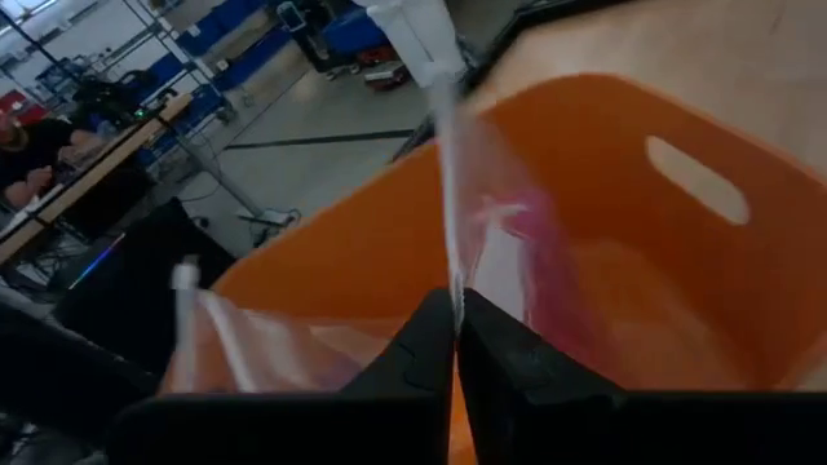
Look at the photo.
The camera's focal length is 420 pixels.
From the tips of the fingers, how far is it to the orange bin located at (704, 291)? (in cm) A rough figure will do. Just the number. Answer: 16
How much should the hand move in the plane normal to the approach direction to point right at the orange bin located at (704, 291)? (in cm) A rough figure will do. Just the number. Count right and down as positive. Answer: [13, 4]
